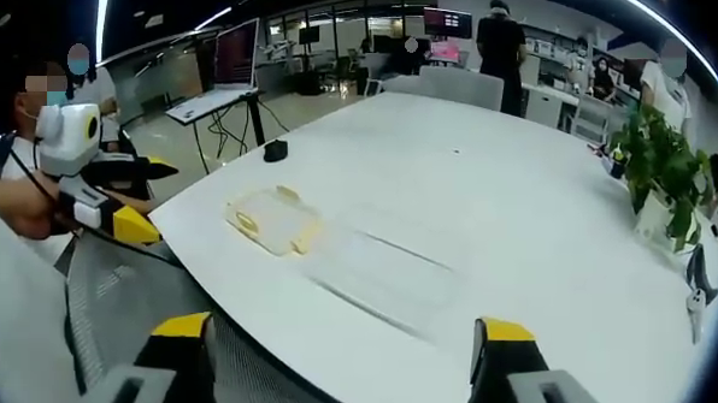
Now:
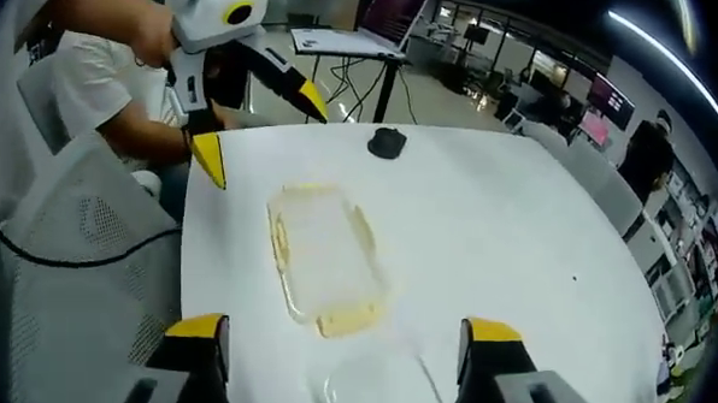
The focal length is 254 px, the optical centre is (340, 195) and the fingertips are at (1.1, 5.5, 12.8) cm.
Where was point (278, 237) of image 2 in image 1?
[244, 223]
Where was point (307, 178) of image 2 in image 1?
[235, 195]
